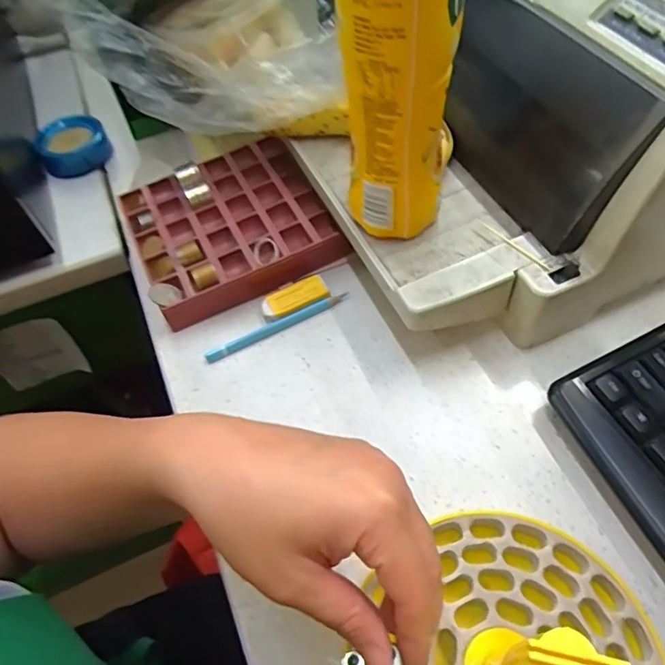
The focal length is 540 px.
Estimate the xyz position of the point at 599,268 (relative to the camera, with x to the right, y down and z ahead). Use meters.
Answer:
(0.167, -0.040, 0.340)

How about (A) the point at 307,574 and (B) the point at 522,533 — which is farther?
(B) the point at 522,533

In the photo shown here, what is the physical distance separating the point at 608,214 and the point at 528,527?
0.19 m

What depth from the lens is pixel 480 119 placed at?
0.40 m

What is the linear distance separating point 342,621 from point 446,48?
0.27m

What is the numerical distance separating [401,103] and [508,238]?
12.5 cm

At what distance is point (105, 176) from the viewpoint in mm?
511

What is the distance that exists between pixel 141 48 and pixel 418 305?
0.27 metres

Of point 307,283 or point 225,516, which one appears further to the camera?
point 307,283

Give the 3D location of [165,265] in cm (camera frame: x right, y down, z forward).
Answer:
(-12.8, -5.1, 41.5)

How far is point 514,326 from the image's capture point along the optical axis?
36.3 centimetres

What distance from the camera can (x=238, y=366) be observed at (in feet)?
1.28

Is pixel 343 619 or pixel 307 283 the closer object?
pixel 343 619

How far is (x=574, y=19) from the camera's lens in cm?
33.9

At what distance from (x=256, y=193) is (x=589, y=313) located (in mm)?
271

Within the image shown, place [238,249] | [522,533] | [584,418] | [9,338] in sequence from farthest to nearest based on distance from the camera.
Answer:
[9,338] → [238,249] → [584,418] → [522,533]

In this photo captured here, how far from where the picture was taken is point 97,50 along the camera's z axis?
39.6 centimetres

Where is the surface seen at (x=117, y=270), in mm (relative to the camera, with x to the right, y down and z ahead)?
(-187, -54, 473)

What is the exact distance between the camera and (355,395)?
14.61 inches

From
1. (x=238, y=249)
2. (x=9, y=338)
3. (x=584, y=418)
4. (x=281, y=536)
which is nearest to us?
(x=281, y=536)

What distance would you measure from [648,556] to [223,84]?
0.41 m

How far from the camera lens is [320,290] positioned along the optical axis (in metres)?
0.41

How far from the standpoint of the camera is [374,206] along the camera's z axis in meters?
0.36
